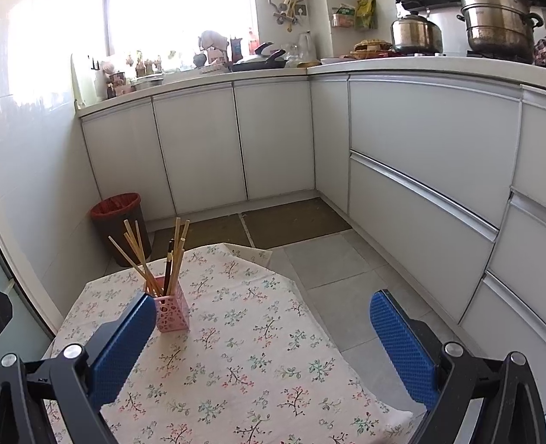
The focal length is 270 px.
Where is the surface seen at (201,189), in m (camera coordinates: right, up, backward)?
(-0.375, 0.171, -1.366)

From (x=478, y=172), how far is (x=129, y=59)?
1.98 m

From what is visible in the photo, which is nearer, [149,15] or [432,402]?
[432,402]

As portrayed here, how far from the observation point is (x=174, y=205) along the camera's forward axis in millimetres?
1362

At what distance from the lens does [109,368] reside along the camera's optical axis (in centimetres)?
6.7

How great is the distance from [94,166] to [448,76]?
4.936ft

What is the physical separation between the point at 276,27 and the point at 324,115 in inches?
36.31

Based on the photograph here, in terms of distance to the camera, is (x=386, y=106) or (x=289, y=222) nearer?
(x=386, y=106)

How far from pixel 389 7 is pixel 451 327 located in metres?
1.66

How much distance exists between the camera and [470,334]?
55.0cm

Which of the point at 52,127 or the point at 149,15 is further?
the point at 149,15

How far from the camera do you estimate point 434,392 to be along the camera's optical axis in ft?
0.19

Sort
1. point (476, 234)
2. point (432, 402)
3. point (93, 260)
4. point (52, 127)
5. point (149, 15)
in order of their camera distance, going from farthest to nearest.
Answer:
1. point (149, 15)
2. point (93, 260)
3. point (52, 127)
4. point (476, 234)
5. point (432, 402)

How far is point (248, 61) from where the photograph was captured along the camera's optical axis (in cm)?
127.5

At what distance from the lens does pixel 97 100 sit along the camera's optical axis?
1167mm

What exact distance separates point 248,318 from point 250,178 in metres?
0.99

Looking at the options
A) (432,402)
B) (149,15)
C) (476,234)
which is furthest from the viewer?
(149,15)

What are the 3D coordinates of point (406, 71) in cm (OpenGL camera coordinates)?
(38.9, 43.1, -60.9)

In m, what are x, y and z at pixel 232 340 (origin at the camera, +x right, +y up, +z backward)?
(-0.077, -0.231, -0.482)

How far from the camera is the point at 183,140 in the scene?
3.994 ft

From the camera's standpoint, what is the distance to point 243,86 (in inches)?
46.32

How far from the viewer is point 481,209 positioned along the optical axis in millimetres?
492

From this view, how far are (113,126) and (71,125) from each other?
0.23 m
